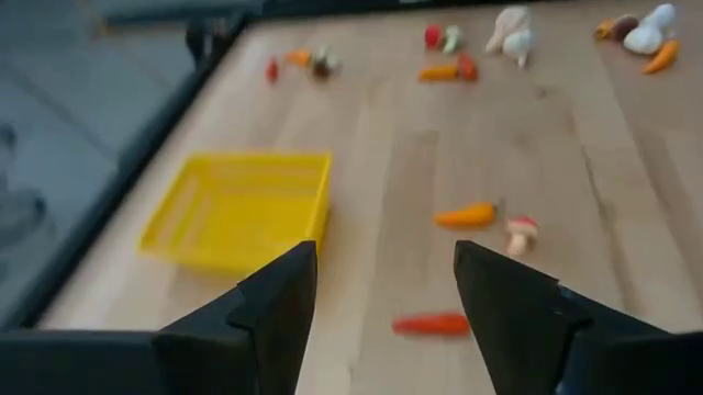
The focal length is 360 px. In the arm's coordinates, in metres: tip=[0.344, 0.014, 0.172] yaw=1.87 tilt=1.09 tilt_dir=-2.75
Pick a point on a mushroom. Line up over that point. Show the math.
Mushroom: pixel (521, 225)
Where the gripper would land: below the image
Error right in the image ≈ 0.100 m
Error up in the image ≈ 0.117 m
Image right, in the arm's axes = (cos(yaw), sin(yaw)) = (cos(1.87), sin(1.87)) = (-0.295, 0.956)
Image up, in the arm's axes = (-sin(yaw), cos(yaw)) = (-0.956, -0.295)
Move = error right * image right + error up * image up = 0.100 * (-0.295, 0.956) + 0.117 * (-0.956, -0.295) = (-0.141, 0.061) m
Target = tip + move = (0.344, 0.014) + (-0.141, 0.061) = (0.203, 0.075) m
Length of the move = sqrt((-0.141)^2 + 0.061^2) = 0.154 m
Lined up before moving (within 0.02 m)? 0.154 >= 0.02, so no
